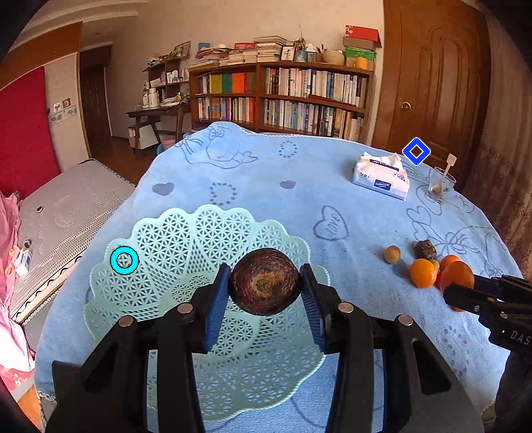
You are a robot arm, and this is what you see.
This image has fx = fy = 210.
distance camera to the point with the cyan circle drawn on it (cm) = 17.3
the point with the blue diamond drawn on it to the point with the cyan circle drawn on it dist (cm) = 163.7
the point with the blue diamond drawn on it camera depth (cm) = 110.7
